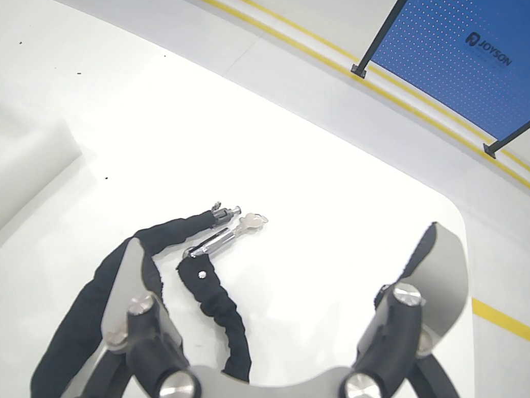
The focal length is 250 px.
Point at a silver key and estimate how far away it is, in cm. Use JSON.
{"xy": [251, 221], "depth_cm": 29.5}
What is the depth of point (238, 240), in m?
0.28
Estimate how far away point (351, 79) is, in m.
2.01
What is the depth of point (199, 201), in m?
0.29
